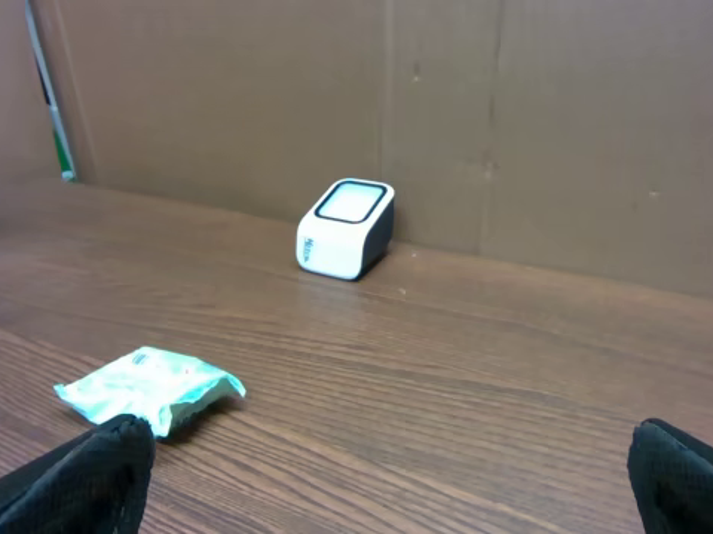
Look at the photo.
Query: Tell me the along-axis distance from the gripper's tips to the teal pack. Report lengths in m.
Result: 0.204
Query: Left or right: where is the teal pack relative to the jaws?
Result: left
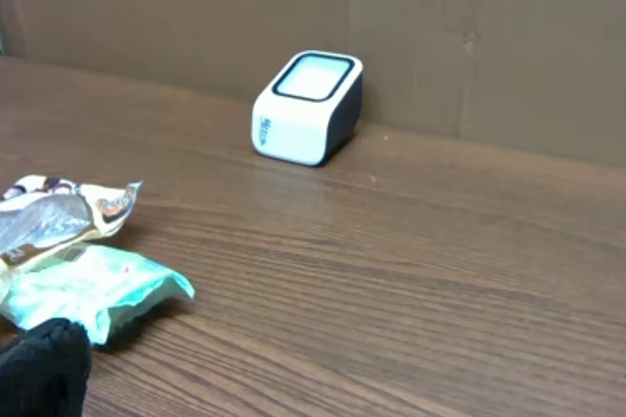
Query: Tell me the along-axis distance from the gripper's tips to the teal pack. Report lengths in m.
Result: 0.204
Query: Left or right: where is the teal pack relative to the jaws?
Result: left
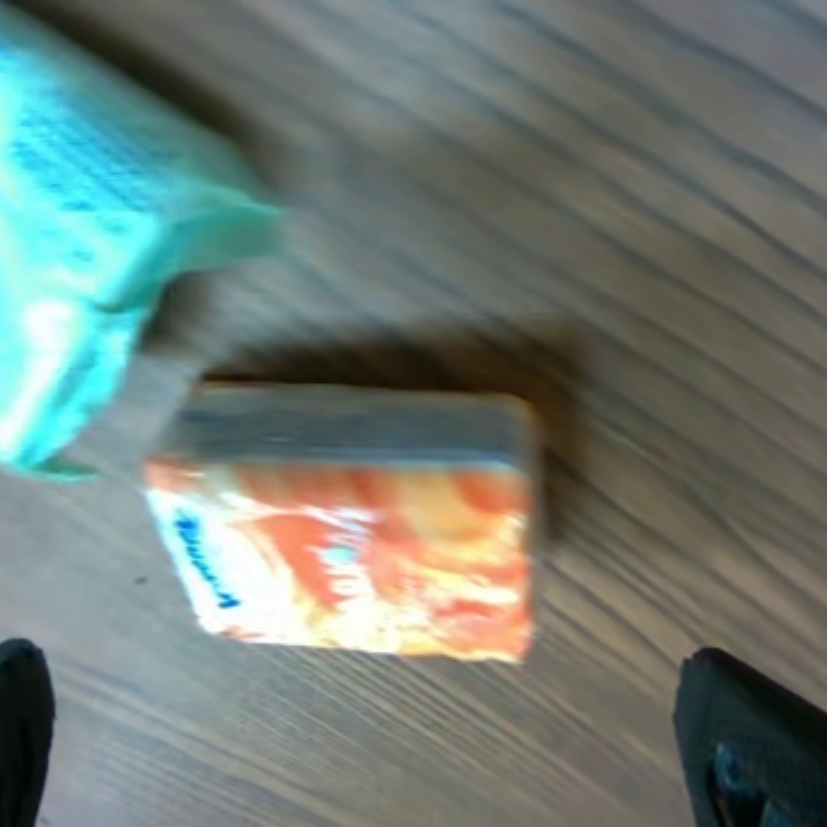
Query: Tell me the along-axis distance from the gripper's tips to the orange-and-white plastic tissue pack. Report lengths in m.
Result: 0.045
